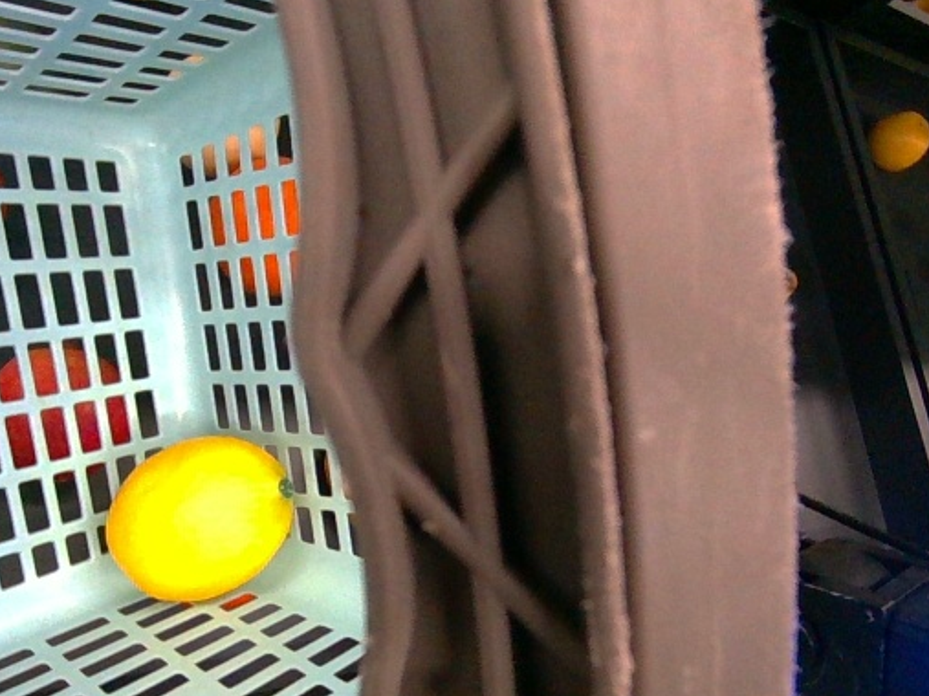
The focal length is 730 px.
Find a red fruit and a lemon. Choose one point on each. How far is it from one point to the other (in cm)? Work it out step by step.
Red fruit: at (10, 387), depth ≈ 27.5 cm
Lemon: at (202, 515), depth ≈ 29.2 cm
Offset across the image ≈ 8.4 cm
Depth offset = 29.2 - 27.5 = 1.7 cm
Straight-line distance = sqrt(offset across the image^2 + depth offset^2) = sqrt(8.4^2 + 1.7^2) = 8.6 cm
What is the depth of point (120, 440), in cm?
30.5
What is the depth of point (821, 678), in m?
0.30
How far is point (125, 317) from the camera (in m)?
0.32
